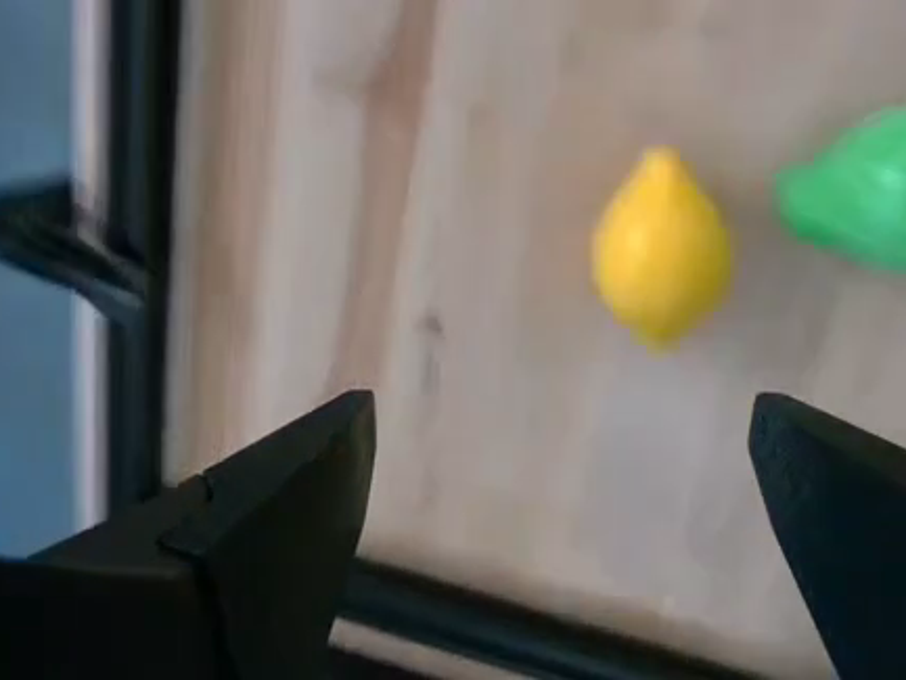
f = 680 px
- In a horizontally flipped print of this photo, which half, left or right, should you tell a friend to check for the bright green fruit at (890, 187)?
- Left.
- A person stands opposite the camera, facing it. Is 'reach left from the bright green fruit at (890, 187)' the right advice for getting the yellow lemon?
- No.
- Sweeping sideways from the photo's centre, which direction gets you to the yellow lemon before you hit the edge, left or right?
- Right.
